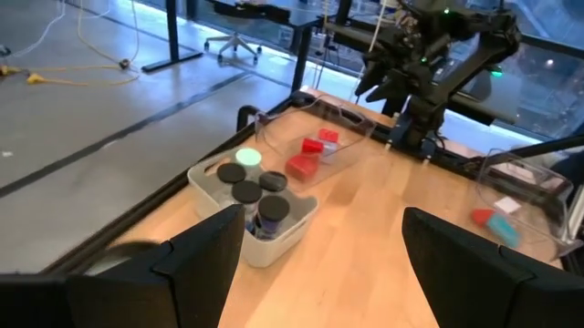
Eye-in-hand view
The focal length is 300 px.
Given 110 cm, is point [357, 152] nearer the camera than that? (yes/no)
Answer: yes
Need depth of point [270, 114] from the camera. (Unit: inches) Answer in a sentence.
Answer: The distance from the camera to point [270, 114] is 30.8 in.
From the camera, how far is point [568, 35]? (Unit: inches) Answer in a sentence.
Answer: The depth of point [568, 35] is 110.6 in.
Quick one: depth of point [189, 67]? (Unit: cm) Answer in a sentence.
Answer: The depth of point [189, 67] is 286.7 cm.
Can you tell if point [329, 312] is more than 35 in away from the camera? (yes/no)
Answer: no
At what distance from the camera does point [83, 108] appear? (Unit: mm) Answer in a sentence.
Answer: Point [83, 108] has a depth from the camera of 2060 mm.
